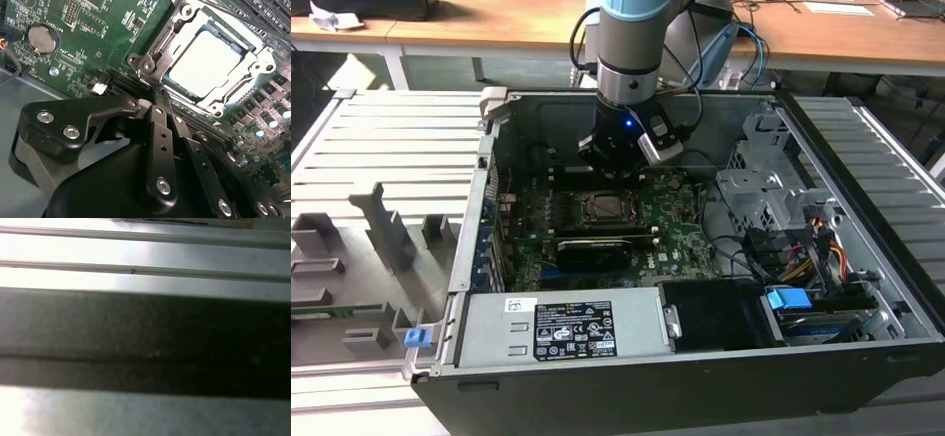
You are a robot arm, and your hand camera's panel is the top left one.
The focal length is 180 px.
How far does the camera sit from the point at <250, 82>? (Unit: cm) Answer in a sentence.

From where the picture was taken, the point at <250, 82> is about 15.0 cm away.

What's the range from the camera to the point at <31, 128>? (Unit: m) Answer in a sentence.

The point at <31, 128> is at a depth of 0.065 m.

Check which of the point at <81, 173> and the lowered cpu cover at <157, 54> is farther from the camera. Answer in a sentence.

Seen from the camera, of the point at <81, 173> and the lowered cpu cover at <157, 54> the further one is the lowered cpu cover at <157, 54>.

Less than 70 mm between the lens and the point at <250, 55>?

no

